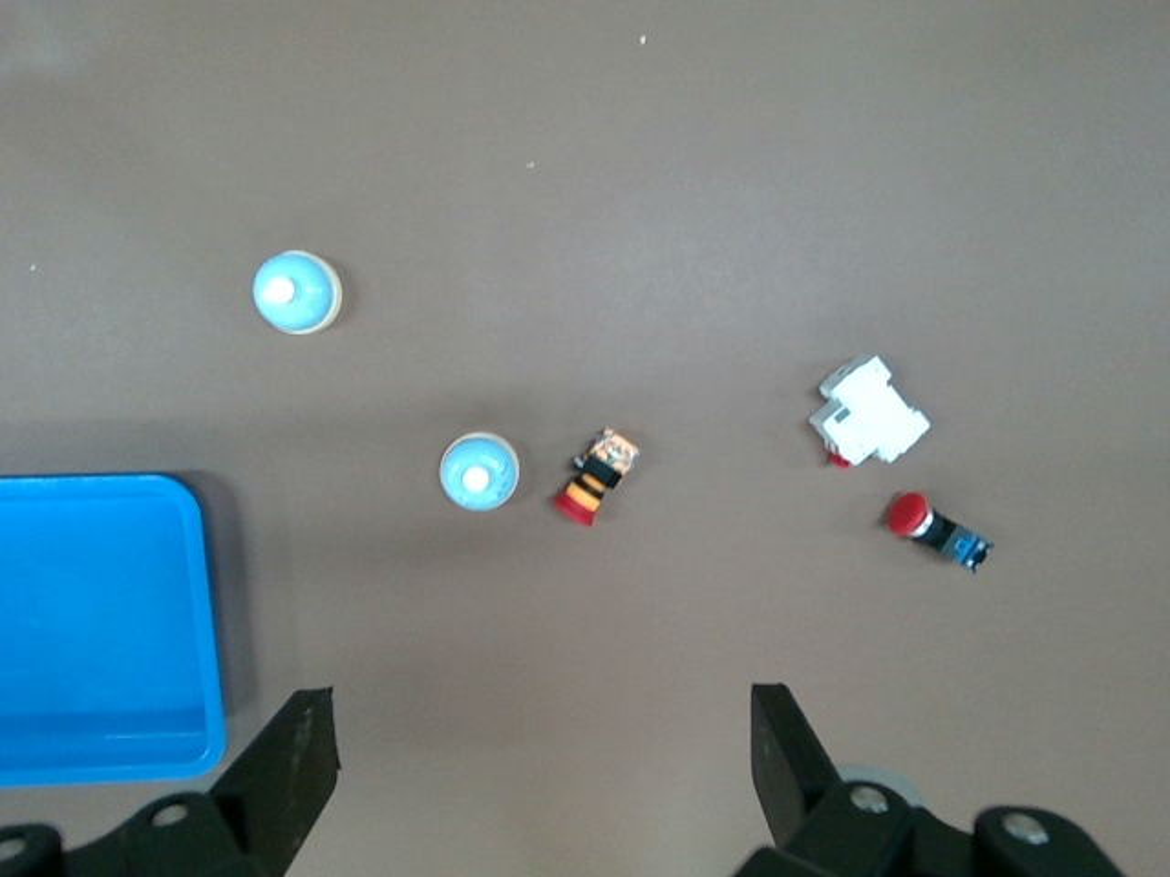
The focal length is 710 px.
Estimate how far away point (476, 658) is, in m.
0.616
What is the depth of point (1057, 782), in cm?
64.3
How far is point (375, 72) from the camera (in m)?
0.544
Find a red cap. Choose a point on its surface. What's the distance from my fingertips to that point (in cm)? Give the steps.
Where the fingertips would meet: at (542, 698), depth ≈ 16.4 cm
Red cap: at (907, 516), depth ≈ 57.1 cm
Forward = object depth - fingertip depth = 57.1 - 16.4 = 40.7 cm
Right of the fingertips ≈ 26.9 cm
Down from the fingertips ≈ 0.1 cm
Distance = √(forward² + right² + down²) = √(40.7² + 26.9² + 0.1²) = 48.8 cm
